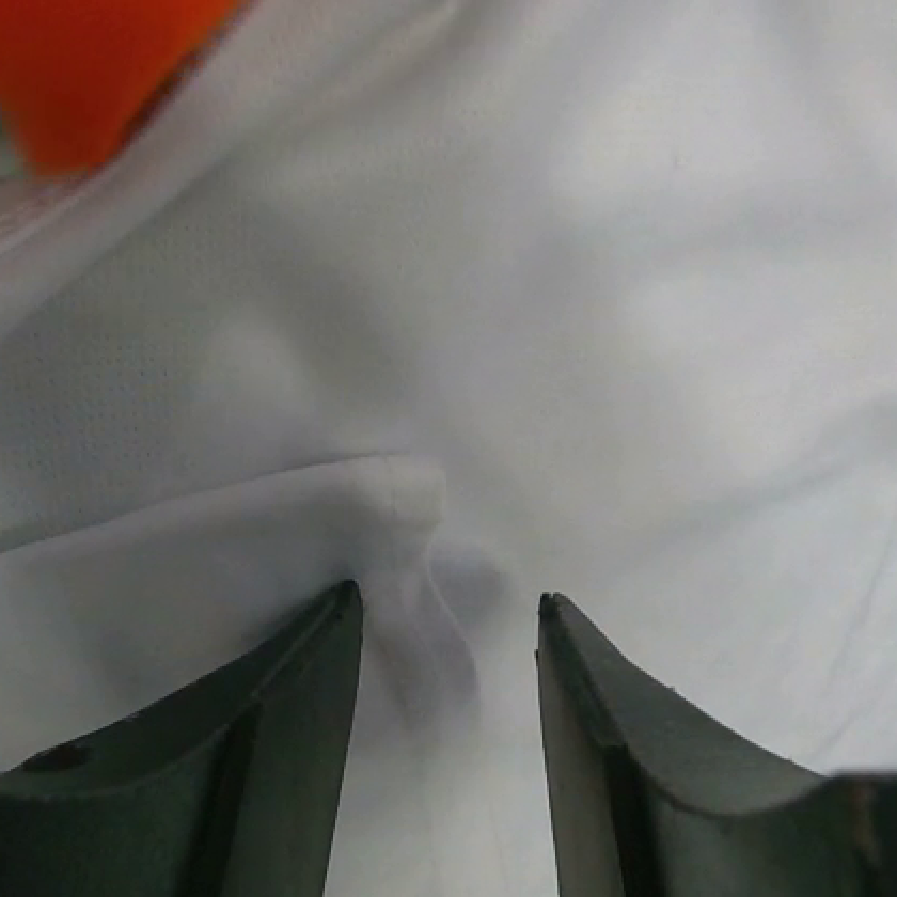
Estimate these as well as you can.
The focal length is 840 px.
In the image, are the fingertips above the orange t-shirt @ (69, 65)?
No
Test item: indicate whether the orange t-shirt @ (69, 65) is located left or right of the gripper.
Left
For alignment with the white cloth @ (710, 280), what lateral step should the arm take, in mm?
Right by 52 mm
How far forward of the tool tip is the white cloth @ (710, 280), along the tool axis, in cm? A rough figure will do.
Approx. 6 cm
